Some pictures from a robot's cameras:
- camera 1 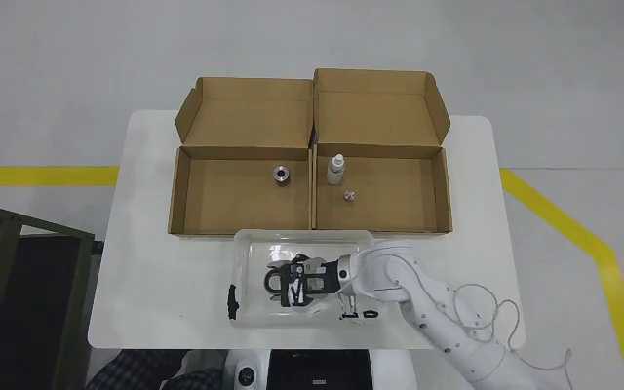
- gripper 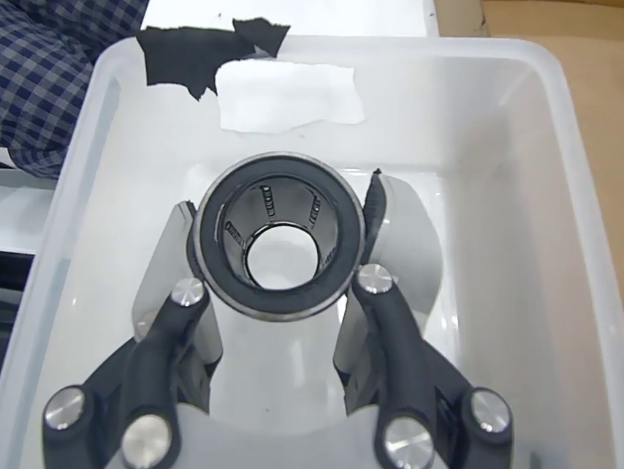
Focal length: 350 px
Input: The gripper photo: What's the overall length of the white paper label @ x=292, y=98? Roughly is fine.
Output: 3 inches
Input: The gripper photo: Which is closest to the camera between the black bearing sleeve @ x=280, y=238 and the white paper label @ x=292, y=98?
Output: the white paper label
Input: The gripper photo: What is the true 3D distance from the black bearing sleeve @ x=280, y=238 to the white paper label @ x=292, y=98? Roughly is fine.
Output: 3 inches
